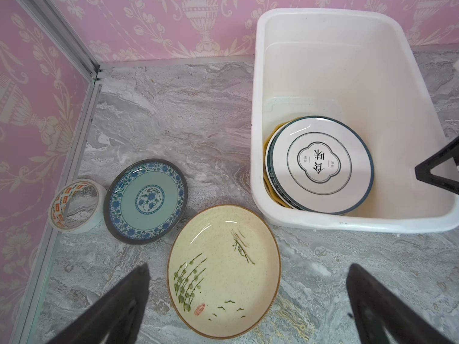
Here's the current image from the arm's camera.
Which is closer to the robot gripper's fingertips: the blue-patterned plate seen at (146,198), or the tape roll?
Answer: the blue-patterned plate
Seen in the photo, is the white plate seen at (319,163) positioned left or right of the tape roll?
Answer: right
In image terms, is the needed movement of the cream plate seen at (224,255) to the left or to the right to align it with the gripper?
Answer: right
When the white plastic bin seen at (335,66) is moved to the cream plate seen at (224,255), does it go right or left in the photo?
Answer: left
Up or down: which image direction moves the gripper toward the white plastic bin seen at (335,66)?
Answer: up
